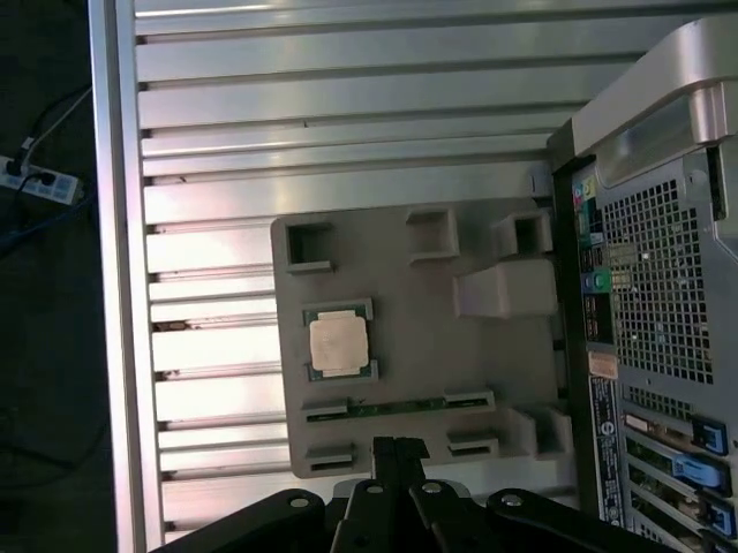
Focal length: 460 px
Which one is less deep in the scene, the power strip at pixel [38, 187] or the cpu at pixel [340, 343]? The cpu
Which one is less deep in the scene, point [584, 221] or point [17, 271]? Point [584, 221]
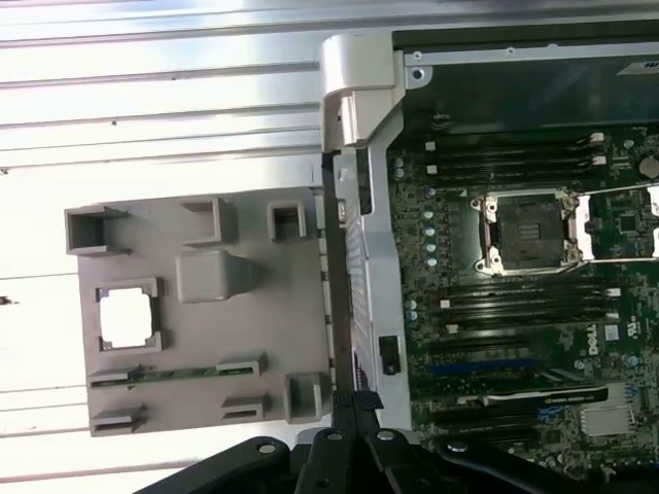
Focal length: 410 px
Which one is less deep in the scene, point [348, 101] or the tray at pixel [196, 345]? Point [348, 101]
